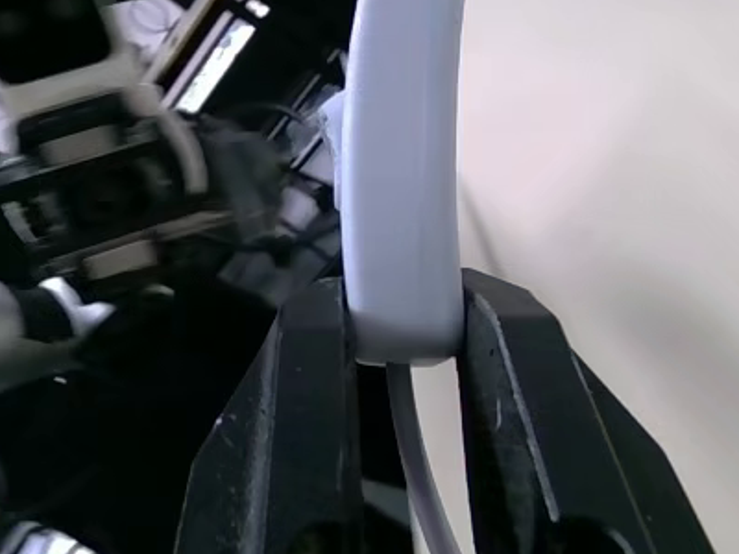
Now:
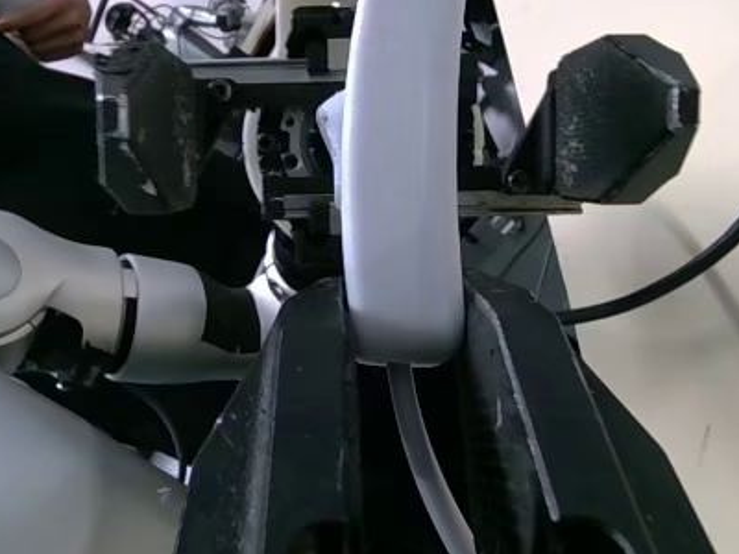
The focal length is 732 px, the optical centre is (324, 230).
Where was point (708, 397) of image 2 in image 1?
hidden
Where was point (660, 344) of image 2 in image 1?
hidden
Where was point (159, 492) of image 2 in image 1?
out of view
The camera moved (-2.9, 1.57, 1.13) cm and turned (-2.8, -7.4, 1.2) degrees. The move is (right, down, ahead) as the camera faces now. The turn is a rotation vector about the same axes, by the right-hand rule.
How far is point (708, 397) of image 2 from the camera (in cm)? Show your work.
Match in image 1: hidden, so can't triangulate
Depth by eye ≈ 25.9 cm
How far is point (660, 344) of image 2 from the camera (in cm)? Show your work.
Match in image 1: hidden, so can't triangulate
Depth by eye ≈ 28.7 cm
